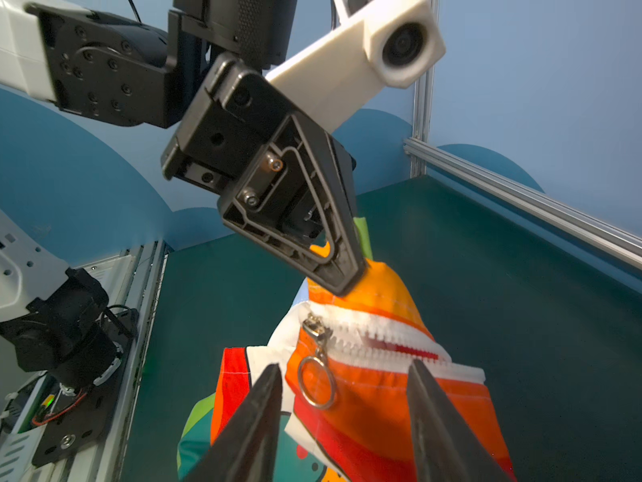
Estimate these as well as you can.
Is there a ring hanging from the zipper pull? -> Yes, a round metal ring hangs from it.
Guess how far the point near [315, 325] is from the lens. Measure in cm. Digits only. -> 11.0
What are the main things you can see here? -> Robot arms, grippers, a colorful zippered fabric item, metal rails
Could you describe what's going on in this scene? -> A black and white robot arm reaches over a dark green surface, with its black gripper at a brightly colored fabric item that has a white zipper. Two dark gripper fingers poke in from the bottom edge, and part of another robot arm is visible on the left. Pale blue walls with darker blue rounded shapes and metal rails surround the work area.
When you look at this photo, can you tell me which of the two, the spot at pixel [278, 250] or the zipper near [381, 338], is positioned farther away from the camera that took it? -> spot at pixel [278, 250]
